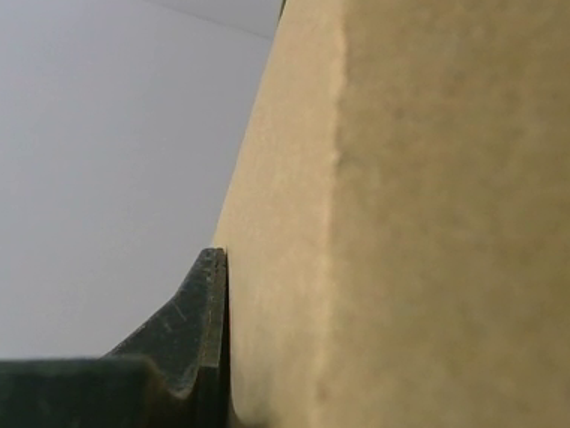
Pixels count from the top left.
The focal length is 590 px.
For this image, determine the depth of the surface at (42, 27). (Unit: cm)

78.9 centimeters, roughly.

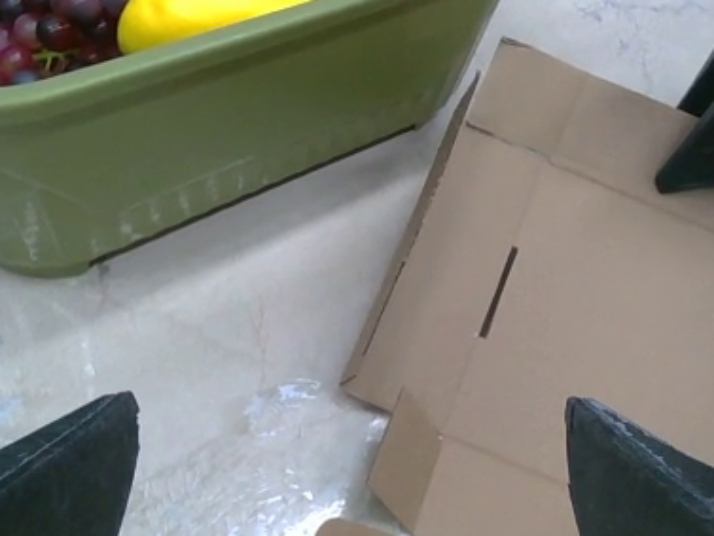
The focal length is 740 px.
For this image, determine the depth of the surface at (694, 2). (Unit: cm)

65.8 centimeters, roughly.

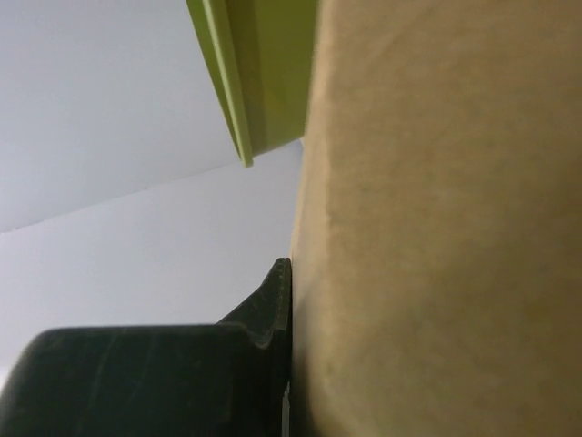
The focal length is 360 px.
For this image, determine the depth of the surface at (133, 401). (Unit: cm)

3.0 centimeters, roughly.

